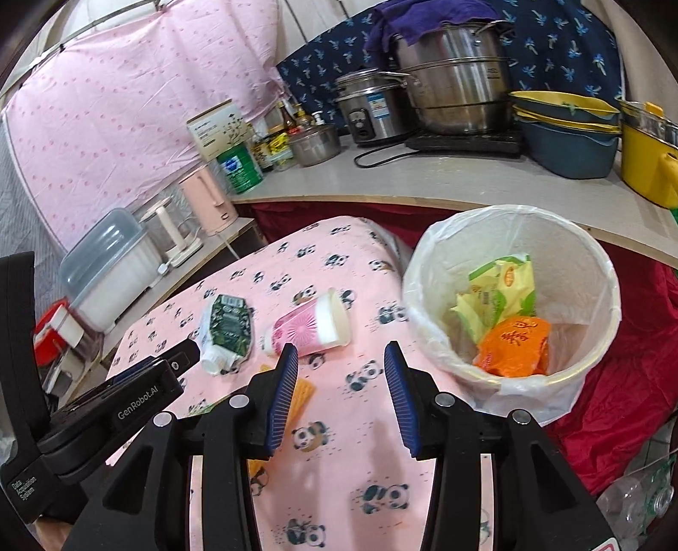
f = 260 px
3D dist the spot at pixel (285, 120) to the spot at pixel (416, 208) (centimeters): 96.8
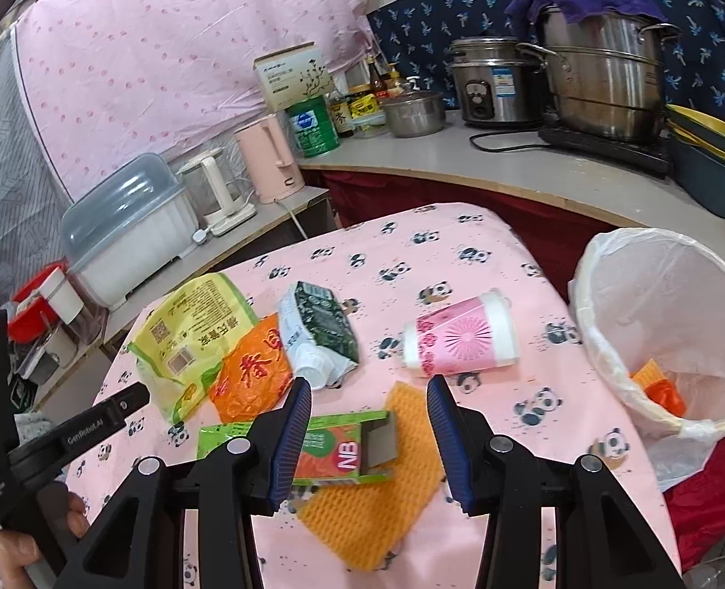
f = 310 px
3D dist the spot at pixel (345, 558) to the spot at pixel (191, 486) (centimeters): 14.7
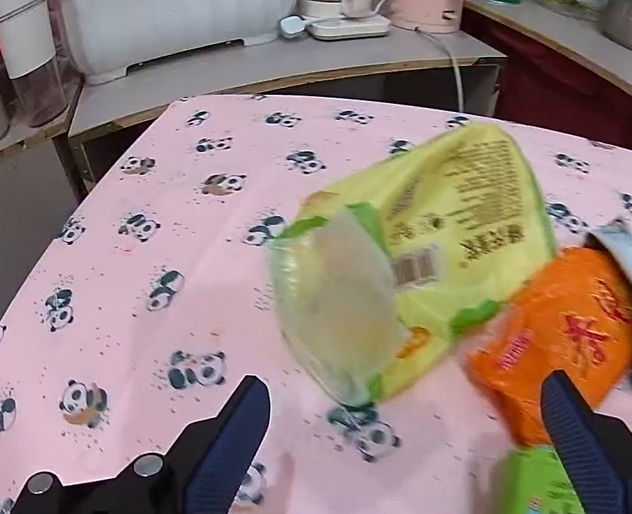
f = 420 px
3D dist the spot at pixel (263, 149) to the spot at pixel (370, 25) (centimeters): 41.4
